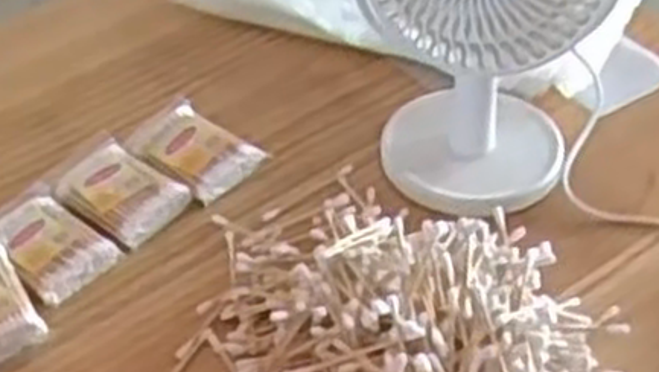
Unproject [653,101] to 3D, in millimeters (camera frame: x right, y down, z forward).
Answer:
(221, -58, 832)

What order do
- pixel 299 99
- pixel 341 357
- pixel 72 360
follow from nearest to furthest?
pixel 341 357 < pixel 72 360 < pixel 299 99

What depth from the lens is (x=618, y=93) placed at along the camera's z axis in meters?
0.846

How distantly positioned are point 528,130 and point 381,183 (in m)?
0.104

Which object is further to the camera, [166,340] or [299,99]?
[299,99]

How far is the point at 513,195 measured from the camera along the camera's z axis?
2.475 ft

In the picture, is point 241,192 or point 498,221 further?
point 241,192

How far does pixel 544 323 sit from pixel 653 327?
9.7cm

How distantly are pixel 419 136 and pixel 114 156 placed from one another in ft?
0.664

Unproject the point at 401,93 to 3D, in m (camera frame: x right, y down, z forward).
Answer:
(0.050, -0.065, 0.831)

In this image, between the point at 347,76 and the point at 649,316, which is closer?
the point at 649,316

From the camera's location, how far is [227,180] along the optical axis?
762 mm

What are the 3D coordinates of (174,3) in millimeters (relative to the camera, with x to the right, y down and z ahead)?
(-124, -146, 927)

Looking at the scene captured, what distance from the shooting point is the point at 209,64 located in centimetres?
86.9

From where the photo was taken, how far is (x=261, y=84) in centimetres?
84.4

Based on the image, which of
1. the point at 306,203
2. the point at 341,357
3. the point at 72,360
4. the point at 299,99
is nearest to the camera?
the point at 341,357

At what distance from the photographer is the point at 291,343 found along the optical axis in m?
0.631

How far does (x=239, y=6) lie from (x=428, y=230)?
13.76 inches

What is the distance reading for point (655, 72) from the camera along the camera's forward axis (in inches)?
33.60

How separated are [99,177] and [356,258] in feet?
0.682

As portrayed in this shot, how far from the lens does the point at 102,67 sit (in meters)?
0.868

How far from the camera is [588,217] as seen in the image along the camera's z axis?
743 mm

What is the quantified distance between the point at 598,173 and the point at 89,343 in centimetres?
34.7
